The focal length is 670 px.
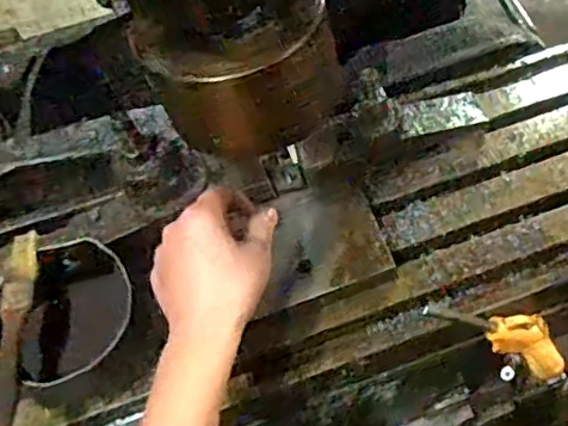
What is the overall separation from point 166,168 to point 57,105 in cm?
31.0

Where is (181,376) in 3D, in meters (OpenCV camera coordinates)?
(-0.054, 0.091, 0.398)

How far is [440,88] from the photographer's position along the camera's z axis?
62.1cm

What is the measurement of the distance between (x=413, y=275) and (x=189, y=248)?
0.17m

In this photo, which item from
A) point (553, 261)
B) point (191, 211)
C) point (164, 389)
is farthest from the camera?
point (553, 261)

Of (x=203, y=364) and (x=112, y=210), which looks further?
(x=112, y=210)

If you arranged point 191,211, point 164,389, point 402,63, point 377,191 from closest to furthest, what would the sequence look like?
point 164,389
point 191,211
point 377,191
point 402,63

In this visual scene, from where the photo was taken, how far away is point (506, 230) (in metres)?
0.52

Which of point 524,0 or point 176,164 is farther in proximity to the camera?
point 524,0

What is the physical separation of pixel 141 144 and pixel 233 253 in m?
0.12

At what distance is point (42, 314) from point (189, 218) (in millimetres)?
158

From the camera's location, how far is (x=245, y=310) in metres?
0.44

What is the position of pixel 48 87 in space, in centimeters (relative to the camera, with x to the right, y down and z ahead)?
(-24.6, -13.6, 77.4)

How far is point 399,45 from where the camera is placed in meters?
0.63

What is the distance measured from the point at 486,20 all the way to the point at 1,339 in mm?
499

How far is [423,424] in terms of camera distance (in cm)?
63.3

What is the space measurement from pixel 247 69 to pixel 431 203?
8.06 inches

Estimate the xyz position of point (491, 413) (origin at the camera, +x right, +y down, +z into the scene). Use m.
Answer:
(0.200, 0.194, 0.628)

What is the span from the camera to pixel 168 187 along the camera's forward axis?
0.52 meters

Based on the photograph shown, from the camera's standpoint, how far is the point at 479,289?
0.51 m

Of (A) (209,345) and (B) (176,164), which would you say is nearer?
(A) (209,345)

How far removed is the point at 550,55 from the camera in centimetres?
62.4

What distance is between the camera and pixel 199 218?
17.95 inches
